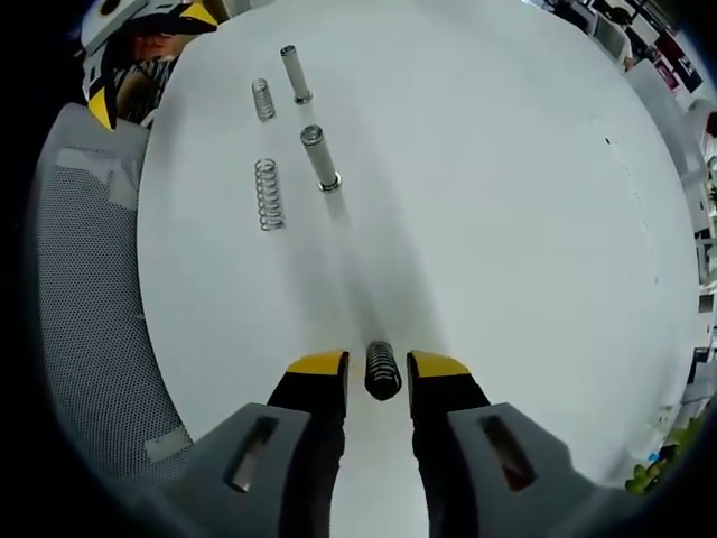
(1) i need the depth for the spot at pixel 485,109
Use inches.
Solution: ~7.2 inches
(2) Tell me the distance from the camera to the spot at pixel 324,287. Use inches.
Solution: ~5.9 inches
(3) Any idea how far the spot at pixel 465,201 is from the spot at pixel 468,318 (inches)?
Solution: ~3.3 inches
